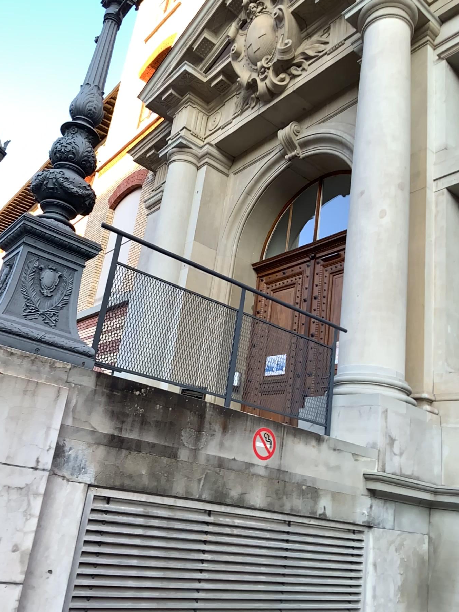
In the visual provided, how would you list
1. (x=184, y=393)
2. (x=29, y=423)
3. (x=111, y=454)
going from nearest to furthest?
1. (x=29, y=423)
2. (x=111, y=454)
3. (x=184, y=393)

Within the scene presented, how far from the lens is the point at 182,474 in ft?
9.96

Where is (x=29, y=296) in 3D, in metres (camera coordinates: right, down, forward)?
(-1.06, -0.05, 2.87)

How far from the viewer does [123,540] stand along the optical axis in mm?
2759

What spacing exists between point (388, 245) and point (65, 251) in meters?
3.10

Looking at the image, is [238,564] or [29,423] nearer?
[29,423]

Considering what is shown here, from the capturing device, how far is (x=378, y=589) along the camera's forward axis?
392cm

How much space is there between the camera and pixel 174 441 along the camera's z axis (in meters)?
3.03

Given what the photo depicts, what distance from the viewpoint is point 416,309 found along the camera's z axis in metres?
4.95

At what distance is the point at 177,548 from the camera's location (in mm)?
2965

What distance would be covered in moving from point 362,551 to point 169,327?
2.12 meters

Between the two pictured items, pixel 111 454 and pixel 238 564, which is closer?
pixel 111 454

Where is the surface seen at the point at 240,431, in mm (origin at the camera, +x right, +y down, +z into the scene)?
(70, 776, 3345)

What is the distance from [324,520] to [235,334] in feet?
4.66

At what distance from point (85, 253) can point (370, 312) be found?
277cm

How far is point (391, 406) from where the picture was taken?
14.4 ft

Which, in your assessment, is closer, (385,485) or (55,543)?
(55,543)

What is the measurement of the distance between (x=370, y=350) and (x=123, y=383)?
102 inches

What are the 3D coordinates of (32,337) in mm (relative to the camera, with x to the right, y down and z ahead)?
(-987, 158, 2698)

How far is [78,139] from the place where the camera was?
3.26 meters

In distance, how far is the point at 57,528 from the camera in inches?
99.2

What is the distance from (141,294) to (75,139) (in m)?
1.04

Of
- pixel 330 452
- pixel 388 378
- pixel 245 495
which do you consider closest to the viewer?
pixel 245 495
